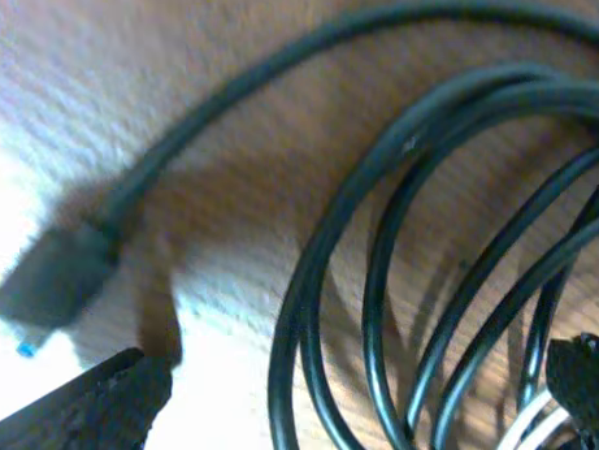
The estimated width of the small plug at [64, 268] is 0.6 in.
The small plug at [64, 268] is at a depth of 3.3 in.
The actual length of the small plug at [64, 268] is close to 1.0 in.
